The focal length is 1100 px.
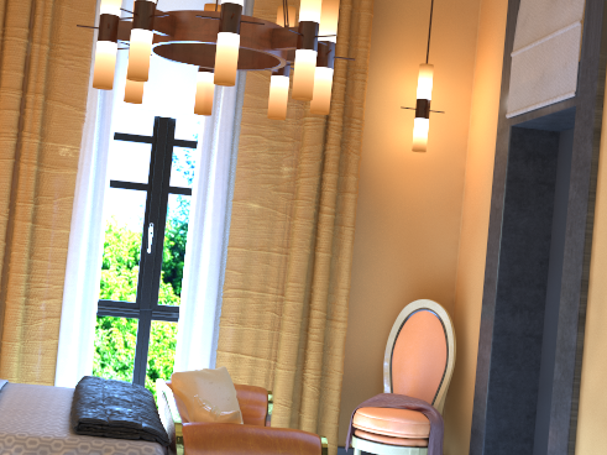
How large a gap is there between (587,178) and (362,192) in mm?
1960

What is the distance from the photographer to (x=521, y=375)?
6.14 meters

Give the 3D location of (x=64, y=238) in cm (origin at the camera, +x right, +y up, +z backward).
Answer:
(-140, -6, -635)

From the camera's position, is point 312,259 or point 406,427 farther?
point 312,259

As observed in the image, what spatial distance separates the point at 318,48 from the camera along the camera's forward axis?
484cm

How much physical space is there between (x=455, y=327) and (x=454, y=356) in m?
0.34

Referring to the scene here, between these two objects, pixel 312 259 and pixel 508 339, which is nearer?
pixel 508 339

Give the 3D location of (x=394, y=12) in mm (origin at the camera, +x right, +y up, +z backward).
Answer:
(571, 1345, -6894)

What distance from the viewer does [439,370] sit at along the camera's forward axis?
6573 mm

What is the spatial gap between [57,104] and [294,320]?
1.89m

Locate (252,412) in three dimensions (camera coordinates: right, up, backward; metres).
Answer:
(-0.27, -0.97, -5.79)

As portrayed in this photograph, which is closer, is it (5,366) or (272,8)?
(5,366)

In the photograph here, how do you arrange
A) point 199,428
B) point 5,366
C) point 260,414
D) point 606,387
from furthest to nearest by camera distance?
point 5,366 → point 260,414 → point 606,387 → point 199,428

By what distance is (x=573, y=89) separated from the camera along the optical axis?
5.34m

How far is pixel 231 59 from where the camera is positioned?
4273 millimetres

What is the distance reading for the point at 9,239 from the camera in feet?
20.7

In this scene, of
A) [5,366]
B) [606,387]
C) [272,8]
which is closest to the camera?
[606,387]

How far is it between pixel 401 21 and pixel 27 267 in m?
2.75

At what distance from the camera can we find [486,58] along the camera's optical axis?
267 inches

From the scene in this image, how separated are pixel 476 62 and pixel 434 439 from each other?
238 cm

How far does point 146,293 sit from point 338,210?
4.28ft

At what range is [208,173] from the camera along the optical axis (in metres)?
6.58

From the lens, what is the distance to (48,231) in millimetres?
6336
